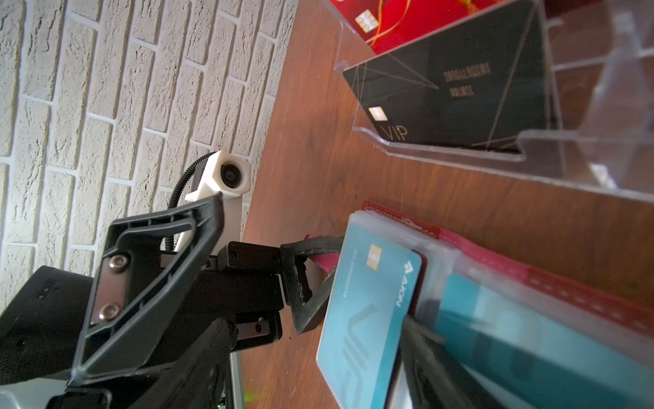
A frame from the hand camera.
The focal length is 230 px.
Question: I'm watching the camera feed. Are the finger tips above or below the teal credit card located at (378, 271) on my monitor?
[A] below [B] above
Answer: [A]

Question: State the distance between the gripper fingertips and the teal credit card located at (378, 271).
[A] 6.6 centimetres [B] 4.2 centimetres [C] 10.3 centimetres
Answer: [B]

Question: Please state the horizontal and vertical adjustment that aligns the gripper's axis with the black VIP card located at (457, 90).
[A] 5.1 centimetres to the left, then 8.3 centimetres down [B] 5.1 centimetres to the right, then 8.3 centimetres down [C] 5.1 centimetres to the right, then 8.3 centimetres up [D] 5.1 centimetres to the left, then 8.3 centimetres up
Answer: [C]

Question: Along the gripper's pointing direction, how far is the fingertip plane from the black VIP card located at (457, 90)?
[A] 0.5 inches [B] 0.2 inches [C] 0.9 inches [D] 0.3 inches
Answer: [C]

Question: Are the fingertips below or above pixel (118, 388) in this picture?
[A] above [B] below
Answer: [A]

